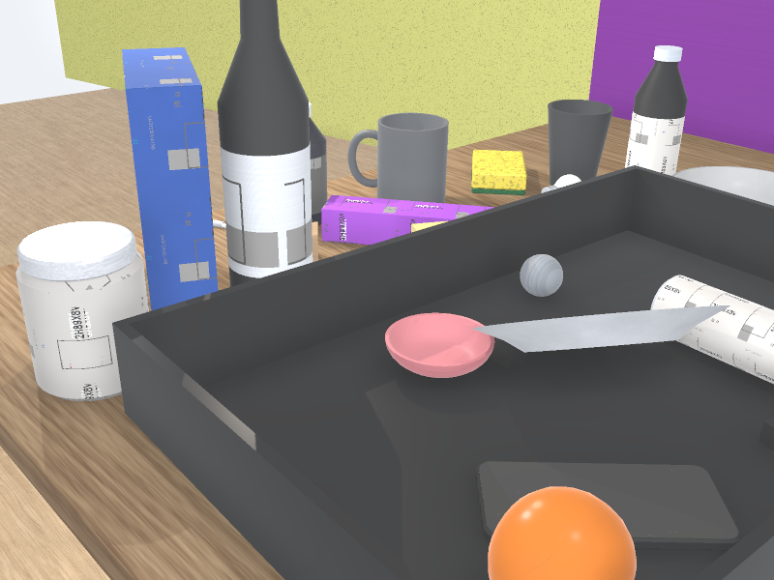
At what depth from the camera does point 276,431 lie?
0.61 m

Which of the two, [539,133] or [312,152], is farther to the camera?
[539,133]

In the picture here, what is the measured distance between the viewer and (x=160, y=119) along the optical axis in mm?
647

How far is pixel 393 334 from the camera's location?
2.296ft

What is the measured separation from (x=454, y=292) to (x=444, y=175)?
0.781 ft

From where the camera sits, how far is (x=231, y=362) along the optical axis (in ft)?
2.19

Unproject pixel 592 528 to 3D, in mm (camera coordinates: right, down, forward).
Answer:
(99, 115, 416)

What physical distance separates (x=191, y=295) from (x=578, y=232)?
0.41 meters

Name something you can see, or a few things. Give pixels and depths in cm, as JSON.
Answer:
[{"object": "box", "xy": [171, 173], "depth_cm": 66.7}, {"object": "phone", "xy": [631, 490], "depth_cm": 54.2}]

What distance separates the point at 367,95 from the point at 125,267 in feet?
11.72

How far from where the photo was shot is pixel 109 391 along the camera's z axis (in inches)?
25.18

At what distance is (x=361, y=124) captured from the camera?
13.644 ft

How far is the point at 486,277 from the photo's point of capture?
2.731 ft

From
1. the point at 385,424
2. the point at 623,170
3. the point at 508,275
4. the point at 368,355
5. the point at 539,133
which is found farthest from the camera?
the point at 539,133

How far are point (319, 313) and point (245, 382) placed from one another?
3.41 inches

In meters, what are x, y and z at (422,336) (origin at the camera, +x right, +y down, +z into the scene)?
(0.029, 0.039, 0.718)

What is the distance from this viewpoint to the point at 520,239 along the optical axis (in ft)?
2.78

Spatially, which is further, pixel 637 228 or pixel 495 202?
pixel 495 202
